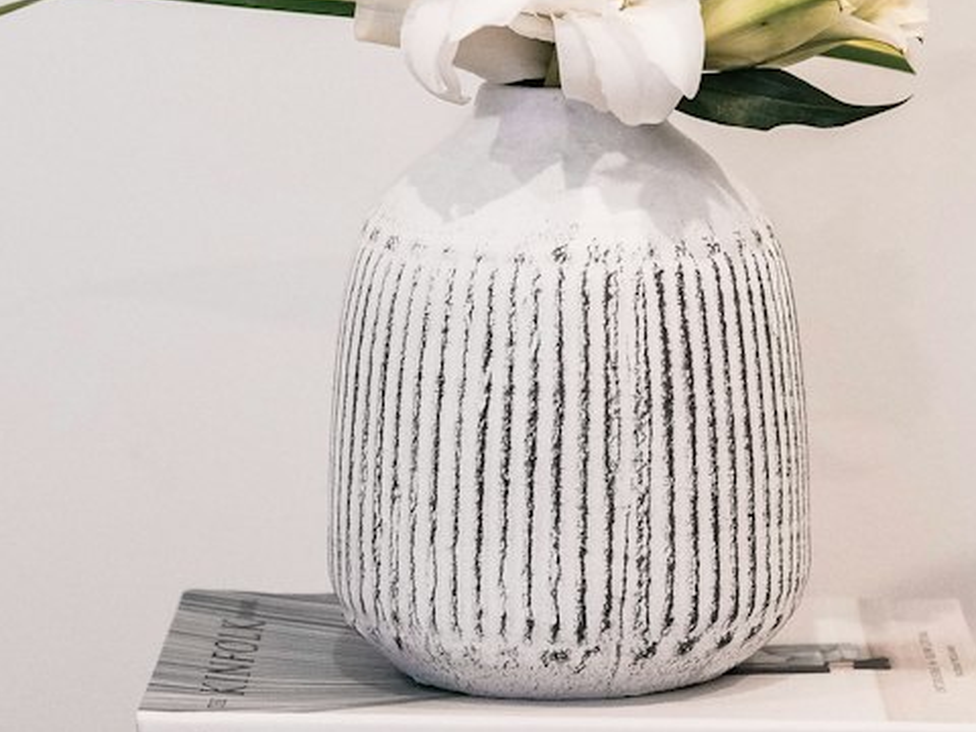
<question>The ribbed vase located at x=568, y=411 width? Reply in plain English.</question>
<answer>Probably around 154 mm.</answer>
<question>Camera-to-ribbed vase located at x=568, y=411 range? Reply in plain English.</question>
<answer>About 1189 mm from the camera.</answer>
